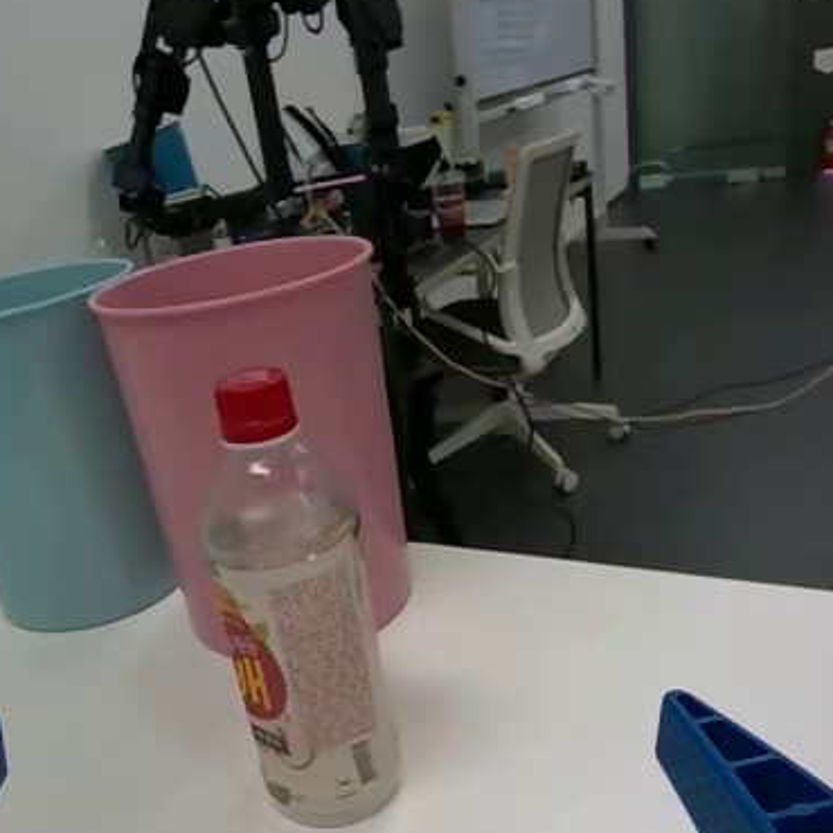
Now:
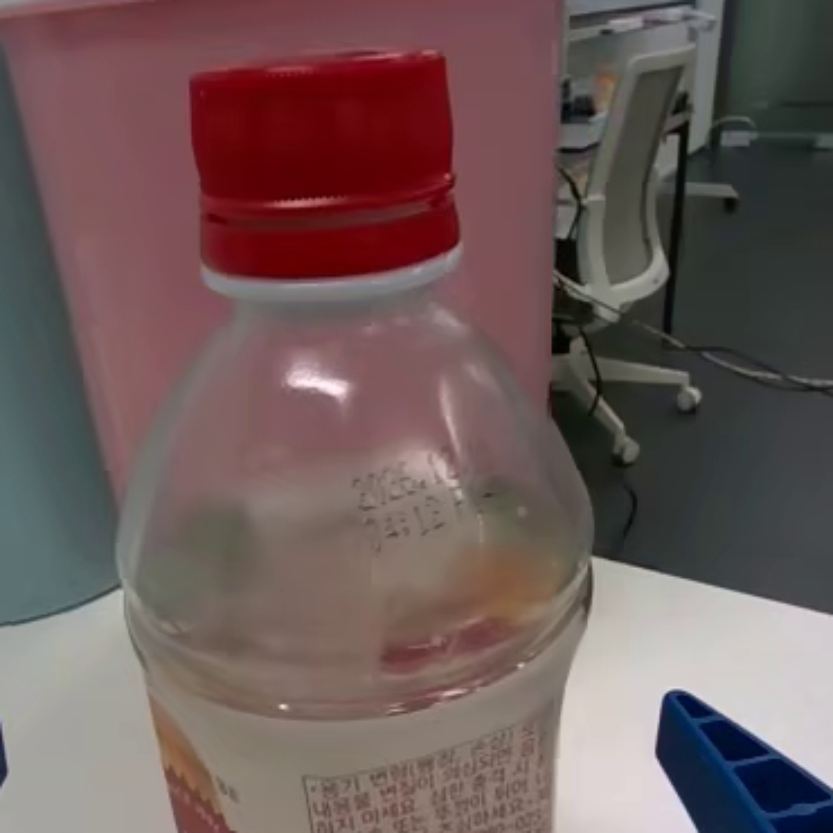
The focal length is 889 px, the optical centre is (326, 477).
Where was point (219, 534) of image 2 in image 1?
[235, 519]
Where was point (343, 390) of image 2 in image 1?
[268, 472]
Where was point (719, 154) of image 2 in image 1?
[639, 196]
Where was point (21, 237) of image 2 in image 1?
[100, 399]
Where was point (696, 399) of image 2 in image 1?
[626, 428]
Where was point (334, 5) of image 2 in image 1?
[256, 309]
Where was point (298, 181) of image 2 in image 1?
[248, 417]
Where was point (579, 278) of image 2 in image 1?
[505, 334]
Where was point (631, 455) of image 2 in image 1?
[571, 485]
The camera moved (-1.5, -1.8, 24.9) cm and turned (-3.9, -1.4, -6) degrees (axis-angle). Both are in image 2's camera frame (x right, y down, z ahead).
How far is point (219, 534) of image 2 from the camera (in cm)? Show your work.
Same point in image 1: (235, 519)
Lens distortion: small
Corrected for the turn = (235, 519) rotated by (3.9, 1.4, 6) degrees = (256, 450)
Disparity in y = 450 - 534 = -84 px
Pixels from centre = 450 - 477 = -27 px
Depth = (focal length × move down - pixels from centre × move ahead) / disparity = (889 × (-1.8) - (-27) × 24.9) / (-84) = (-1600.2 - (-672.3)) / (-84) = -927.9 / (-84) = 11.0 cm
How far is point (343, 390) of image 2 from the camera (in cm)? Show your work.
Same point in image 1: (268, 472)
Lens distortion: small
Corrected for the turn = (268, 472) rotated by (3.9, 1.4, 6) degrees = (294, 407)
Disparity in x = 294 - 343 = -49 px
Pixels from centre = 294 - 326 = -32 px
Depth = (focal length × move right - pixels from centre × move ahead) / disparity = (889 × (-1.5) - (-32) × 24.9) / (-49) = (-1333.5 - (-796.8)) / (-49) = -536.7 / (-49) = 11.0 cm
